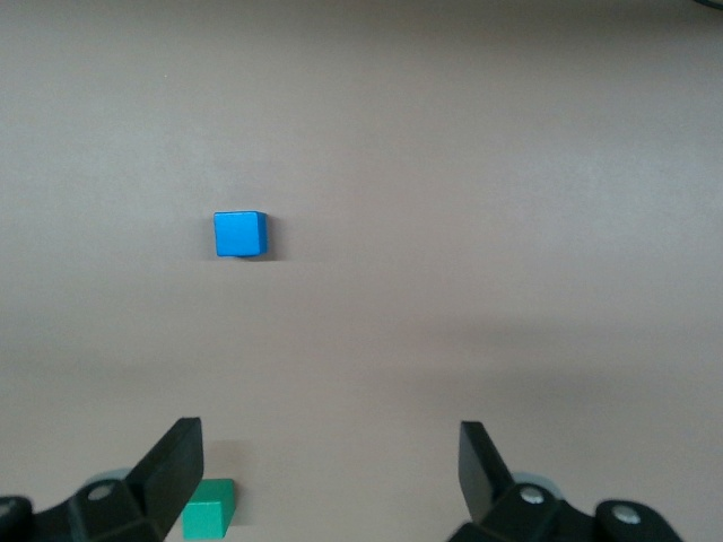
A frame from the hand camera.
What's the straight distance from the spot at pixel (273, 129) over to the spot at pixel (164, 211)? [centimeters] roughly 16.7 centimeters
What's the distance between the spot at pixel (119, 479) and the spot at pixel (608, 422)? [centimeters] roughly 62.5 centimeters
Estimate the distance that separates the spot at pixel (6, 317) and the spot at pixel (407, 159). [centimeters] roughly 53.3 centimeters
